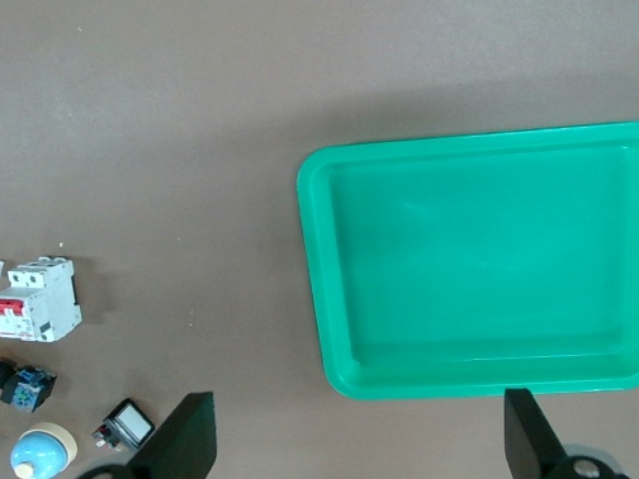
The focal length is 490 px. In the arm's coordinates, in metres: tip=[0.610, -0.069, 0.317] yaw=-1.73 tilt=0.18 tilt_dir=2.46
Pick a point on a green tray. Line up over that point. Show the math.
Green tray: pixel (491, 256)
Going straight down, the gripper lands at: (407, 192)
Error right in the picture ≈ 0.082 m
Error up in the picture ≈ -0.064 m
Picture right, in the arm's axes = (cos(yaw), sin(yaw)) = (cos(-1.73), sin(-1.73)) = (-0.159, -0.987)
Picture up, in the arm's axes = (-sin(yaw), cos(yaw)) = (0.987, -0.159)
Move = error right * picture right + error up * picture up = 0.082 * (-0.159, -0.987) + (-0.064) * (0.987, -0.159) = (-0.076, -0.071) m
Target = tip + move = (0.610, -0.069) + (-0.076, -0.071) = (0.534, -0.140) m
Length of the move = sqrt((-0.076)^2 + (-0.071)^2) = 0.104 m
Lined up already (within 0.02 m)? 0.104 >= 0.02, so no
